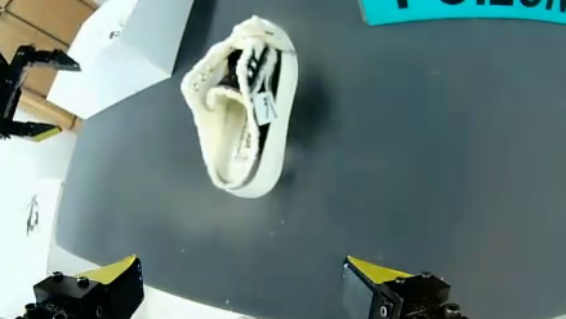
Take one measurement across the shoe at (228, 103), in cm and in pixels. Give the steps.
True size ~ 12.3 cm
Edge pixels: (183, 95), (289, 114)
Apparent size = sqrt((289 - 183)**2 + (114 - 95)**2) = 108 px
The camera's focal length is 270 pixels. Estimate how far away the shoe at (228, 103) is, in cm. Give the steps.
Distance from the camera = focal length * true size / apparent size = 270 * 12.3 / 108 = 30.8 cm
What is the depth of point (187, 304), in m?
1.152
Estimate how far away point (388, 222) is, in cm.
23.7
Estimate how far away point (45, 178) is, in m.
1.199
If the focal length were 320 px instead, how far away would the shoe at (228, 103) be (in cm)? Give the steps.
Distance from the camera = focal length * true size / apparent size = 320 * 12.3 / 108 = 36.4 cm
